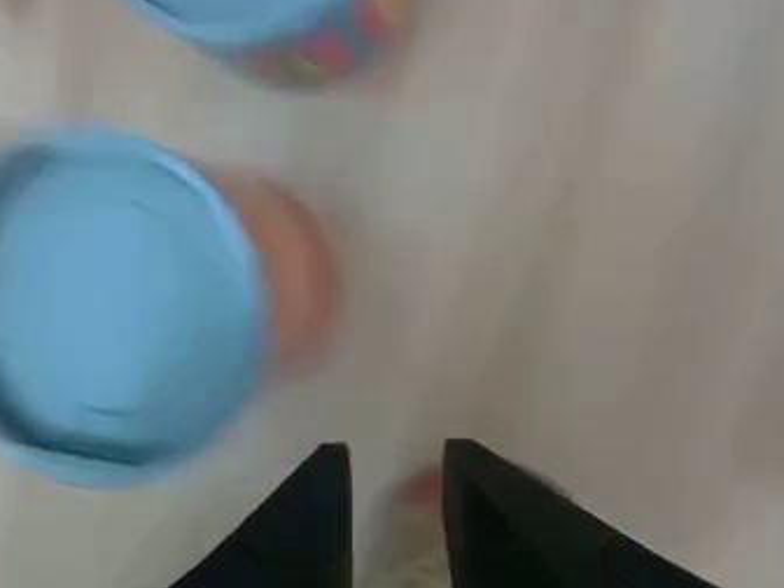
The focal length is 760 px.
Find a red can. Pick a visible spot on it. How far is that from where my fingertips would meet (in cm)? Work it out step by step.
Where the fingertips would meet: at (395, 476), depth ~ 11.0 cm
Red can: at (106, 299), depth ~ 13.9 cm
Forward = object depth - fingertip depth = 13.9 - 11.0 = 2.9 cm
Right of the fingertips ~ -5.0 cm
Down from the fingertips ~ -2.7 cm
Straight-line distance = sqrt(forward**2 + right**2 + down**2) = sqrt(2.9**2 + (-5.0)**2 + (-2.7)**2) = 6.4 cm
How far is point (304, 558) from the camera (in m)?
0.069
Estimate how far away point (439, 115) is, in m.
0.221
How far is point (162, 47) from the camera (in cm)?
25.3
